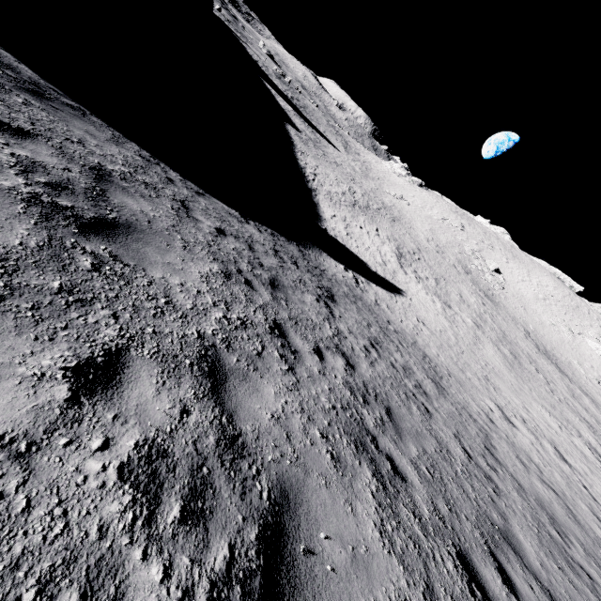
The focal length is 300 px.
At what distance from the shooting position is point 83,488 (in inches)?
68.9

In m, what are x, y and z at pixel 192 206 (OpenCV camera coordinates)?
(-2.78, -2.44, 7.78)

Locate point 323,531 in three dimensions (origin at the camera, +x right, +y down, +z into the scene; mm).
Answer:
(204, 2055, 2668)

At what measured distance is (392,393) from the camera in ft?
23.6

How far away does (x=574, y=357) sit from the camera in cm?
4306

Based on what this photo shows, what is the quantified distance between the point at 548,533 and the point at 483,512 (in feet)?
9.41

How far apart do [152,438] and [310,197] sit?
28.4m

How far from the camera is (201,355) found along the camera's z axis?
11.1 feet

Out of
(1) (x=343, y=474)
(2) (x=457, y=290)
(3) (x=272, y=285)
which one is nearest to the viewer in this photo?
(1) (x=343, y=474)

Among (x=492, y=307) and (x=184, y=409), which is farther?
(x=492, y=307)

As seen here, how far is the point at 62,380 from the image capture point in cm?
214

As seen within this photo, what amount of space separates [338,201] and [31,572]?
3489 cm

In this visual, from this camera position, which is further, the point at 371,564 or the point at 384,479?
the point at 384,479

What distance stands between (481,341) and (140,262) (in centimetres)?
2758

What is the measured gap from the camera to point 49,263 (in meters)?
2.87

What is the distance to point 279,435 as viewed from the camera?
3254 mm

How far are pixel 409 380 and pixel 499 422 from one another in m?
6.73

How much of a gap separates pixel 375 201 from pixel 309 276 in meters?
38.0

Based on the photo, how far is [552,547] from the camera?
6.14 metres

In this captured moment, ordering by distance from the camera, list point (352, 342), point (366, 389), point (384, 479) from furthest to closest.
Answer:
point (352, 342), point (366, 389), point (384, 479)

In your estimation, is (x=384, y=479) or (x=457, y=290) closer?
(x=384, y=479)

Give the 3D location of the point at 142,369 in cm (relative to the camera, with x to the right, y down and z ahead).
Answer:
(-142, 62, 269)

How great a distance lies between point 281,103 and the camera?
54188 mm
